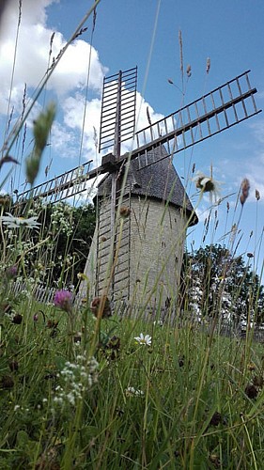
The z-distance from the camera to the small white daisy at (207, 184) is 0.95m.
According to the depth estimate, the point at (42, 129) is 0.85m from the camera.
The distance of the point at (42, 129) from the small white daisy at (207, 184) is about 0.24m.
